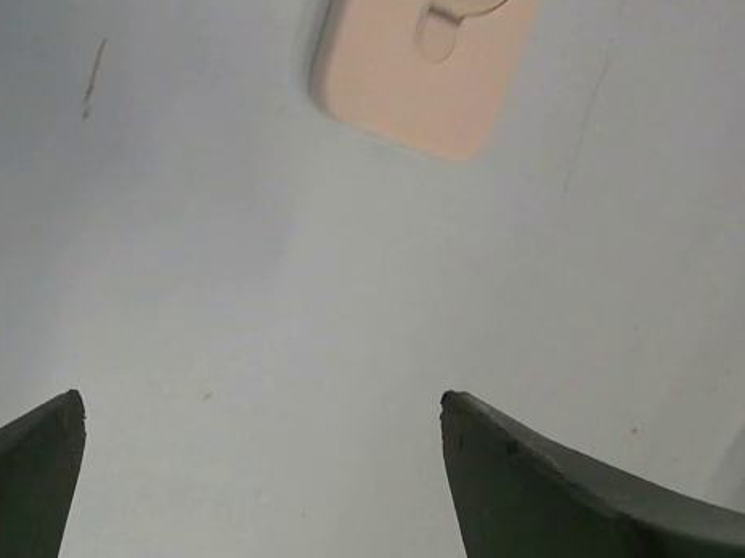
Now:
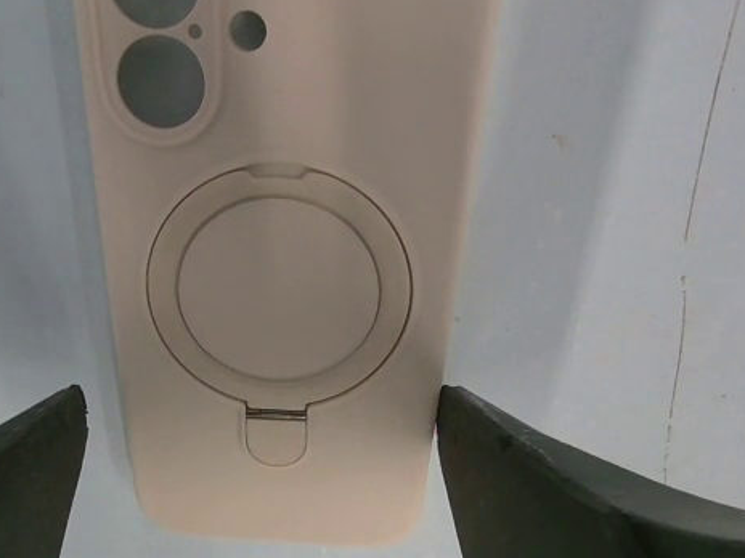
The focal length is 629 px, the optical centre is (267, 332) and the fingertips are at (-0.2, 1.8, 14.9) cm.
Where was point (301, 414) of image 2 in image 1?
[457, 22]
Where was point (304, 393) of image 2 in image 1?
[466, 7]
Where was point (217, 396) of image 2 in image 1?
out of view
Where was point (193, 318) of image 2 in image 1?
out of view
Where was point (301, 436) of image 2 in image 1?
[451, 42]
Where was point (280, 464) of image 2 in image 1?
[432, 61]
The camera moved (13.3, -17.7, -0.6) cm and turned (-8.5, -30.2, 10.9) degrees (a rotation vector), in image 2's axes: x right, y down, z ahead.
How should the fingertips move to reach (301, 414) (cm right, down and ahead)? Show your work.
Same point in image 1: (457, 22)
Lens distortion: small
With the camera's turn undone = (457, 22) rotated by (8.5, 30.2, -10.9) degrees = (875, -351)
Parallax in y = -351 - 414 = -765 px
Pixels from centre = -351 - 332 = -683 px
Depth = (focal length × move down - pixels from centre × move ahead) / parallax = (629 × (-17.7) - (-683) × (-0.6)) / (-765) = (-11133.3 - 409.8) / (-765) = -11543.1 / (-765) = 15.1 cm
Right of the camera = (x - centre x) × depth / focal length = (301 - 267) × 15.1 / 629 = 0.8 cm
Down from the camera = (y - centre y) × depth / focal length = (414 - 332) × 15.1 / 629 = 2.0 cm
Offset = (right, down, depth) - fingertips = (0.8, 2.0, 15.1) - (-0.2, 1.8, 14.9) = (1.0, 0.2, 0.2) cm
Between the fingers? yes
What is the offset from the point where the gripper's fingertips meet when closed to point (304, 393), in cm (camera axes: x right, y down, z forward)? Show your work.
Same point in image 1: (466, 7)
Lens distortion: small
With the camera's turn undone = (466, 7) rotated by (8.5, 30.2, -10.9) degrees = (891, -386)
Parallax in y = -386 - 393 = -779 px
Pixels from centre = -386 - 332 = -718 px
Depth = (focal length × move down - pixels from centre × move ahead) / parallax = (629 × (-17.7) - (-718) × (-0.6)) / (-779) = (-11133.3 - 430.8) / (-779) = -11564.1 / (-779) = 14.8 cm
Right of the camera = (x - centre x) × depth / focal length = (304 - 267) × 14.8 / 629 = 0.9 cm
Down from the camera = (y - centre y) × depth / focal length = (393 - 332) × 14.8 / 629 = 1.4 cm
Offset = (right, down, depth) - fingertips = (0.9, 1.4, 14.8) - (-0.2, 1.8, 14.9) = (1.1, -0.4, -0.1) cm
Between the fingers? yes
